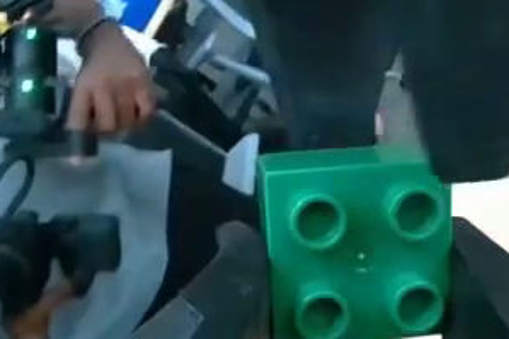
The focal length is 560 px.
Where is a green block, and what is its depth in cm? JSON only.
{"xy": [354, 203], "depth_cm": 9.3}
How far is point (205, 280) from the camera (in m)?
0.080
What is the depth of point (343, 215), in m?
0.090
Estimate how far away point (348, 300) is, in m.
0.094
